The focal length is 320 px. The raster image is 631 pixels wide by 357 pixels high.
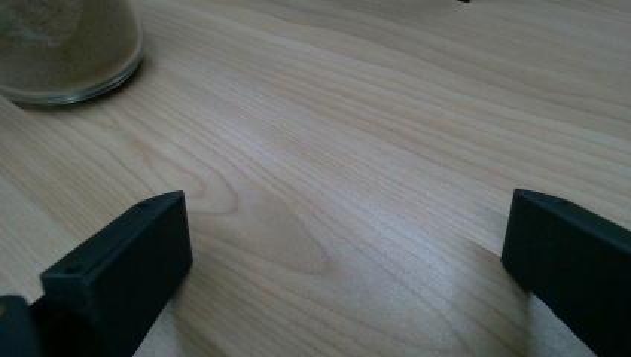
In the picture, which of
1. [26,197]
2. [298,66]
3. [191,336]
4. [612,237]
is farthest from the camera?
[298,66]

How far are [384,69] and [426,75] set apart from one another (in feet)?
0.082

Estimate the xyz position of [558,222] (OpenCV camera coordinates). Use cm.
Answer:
(5.6, 1.0, 7.4)

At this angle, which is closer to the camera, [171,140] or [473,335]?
[473,335]

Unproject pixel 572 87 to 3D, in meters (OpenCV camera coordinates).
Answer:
(0.151, -0.054, 0.188)

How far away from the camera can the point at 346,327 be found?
0.355 feet

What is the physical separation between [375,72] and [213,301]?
0.502 ft

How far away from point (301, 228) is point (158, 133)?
9.2 centimetres

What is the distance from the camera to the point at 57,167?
15.0 cm

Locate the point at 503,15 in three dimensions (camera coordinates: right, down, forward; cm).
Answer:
(14.1, -12.2, 24.0)

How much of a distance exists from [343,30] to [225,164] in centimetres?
13.5

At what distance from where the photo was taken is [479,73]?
19.5cm

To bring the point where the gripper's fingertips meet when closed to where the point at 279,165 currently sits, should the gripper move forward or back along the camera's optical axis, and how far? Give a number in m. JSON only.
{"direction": "forward", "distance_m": 0.038}

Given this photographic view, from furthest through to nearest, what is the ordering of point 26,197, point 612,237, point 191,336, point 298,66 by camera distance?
point 298,66
point 26,197
point 191,336
point 612,237

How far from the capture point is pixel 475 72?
0.644 ft

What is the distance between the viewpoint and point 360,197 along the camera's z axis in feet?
0.460

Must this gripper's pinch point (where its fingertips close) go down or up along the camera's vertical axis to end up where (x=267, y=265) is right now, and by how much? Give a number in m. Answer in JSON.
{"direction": "down", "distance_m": 0.026}

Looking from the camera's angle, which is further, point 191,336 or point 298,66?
point 298,66

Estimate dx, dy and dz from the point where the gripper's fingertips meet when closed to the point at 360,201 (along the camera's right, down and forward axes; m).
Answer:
(0.011, 0.003, 0.027)

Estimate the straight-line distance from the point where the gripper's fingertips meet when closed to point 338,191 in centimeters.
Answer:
3.0

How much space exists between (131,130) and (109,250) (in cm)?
12.5

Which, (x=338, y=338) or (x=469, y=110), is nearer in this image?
(x=338, y=338)

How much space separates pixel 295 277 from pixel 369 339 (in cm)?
3.3

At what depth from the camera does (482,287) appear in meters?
0.116

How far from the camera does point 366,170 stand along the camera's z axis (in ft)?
0.489

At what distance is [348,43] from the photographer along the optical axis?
0.215 metres

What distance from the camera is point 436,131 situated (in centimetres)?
16.5
